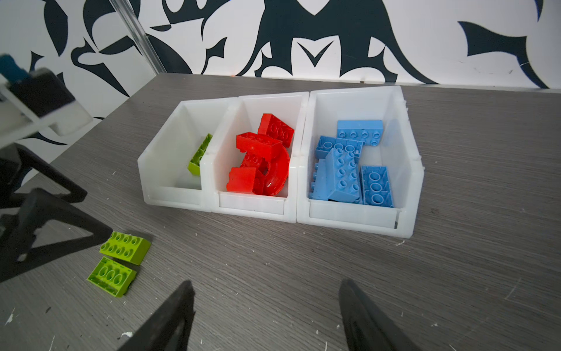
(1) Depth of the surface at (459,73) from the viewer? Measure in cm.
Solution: 37.3
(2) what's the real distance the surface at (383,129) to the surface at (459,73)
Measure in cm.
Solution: 24.1
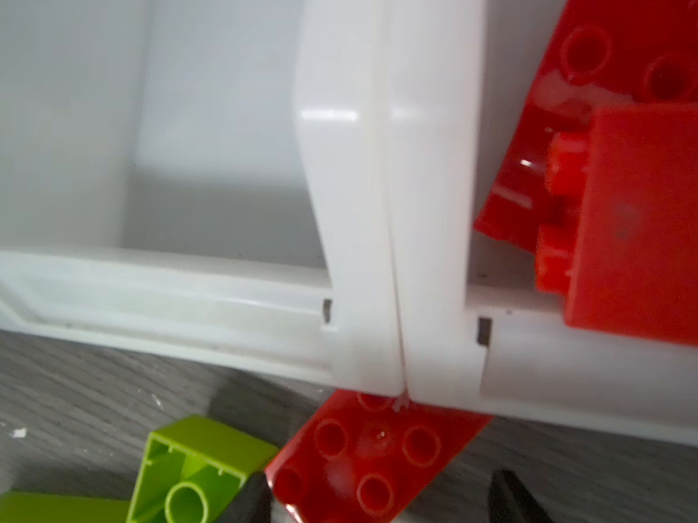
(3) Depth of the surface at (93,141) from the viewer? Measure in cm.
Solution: 13.6
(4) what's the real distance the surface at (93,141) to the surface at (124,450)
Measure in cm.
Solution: 9.9
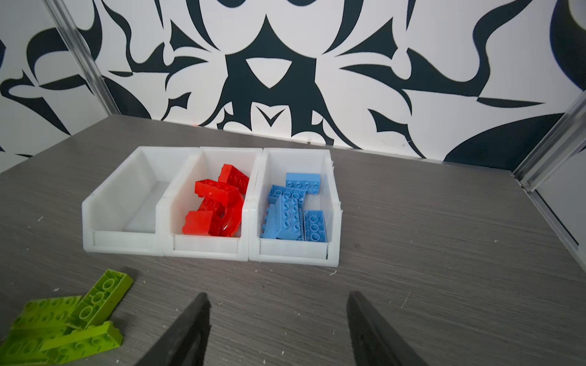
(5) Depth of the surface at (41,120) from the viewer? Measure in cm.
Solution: 58.6
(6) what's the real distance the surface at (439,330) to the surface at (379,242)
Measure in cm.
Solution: 11.7
